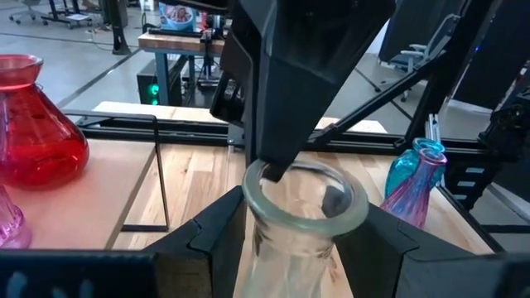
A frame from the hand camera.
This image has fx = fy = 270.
Going 10 cm along the direction the fingers point: short of the teal vase at (403, 165) still? (yes/no) -> Yes.
Forward gap along the gripper's axis between gripper tips and the red vase at (43, 141)? -> Approx. 10.5 cm.
Determine the left-right offset of the red vase at (43, 141) from the fingertips. -> 18.9 cm left.
